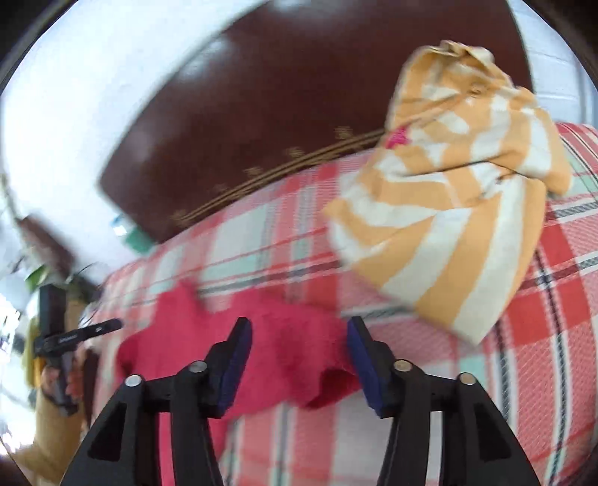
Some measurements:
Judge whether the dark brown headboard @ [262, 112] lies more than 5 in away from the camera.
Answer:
Yes.
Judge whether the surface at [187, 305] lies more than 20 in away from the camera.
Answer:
No.
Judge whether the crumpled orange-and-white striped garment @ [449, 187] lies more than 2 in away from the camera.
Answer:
Yes.
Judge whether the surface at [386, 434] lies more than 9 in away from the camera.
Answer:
No.
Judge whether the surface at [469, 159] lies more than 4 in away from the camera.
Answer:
Yes.
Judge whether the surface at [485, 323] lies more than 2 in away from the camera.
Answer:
Yes.
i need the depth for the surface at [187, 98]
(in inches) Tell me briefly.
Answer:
8.5 in from the camera.
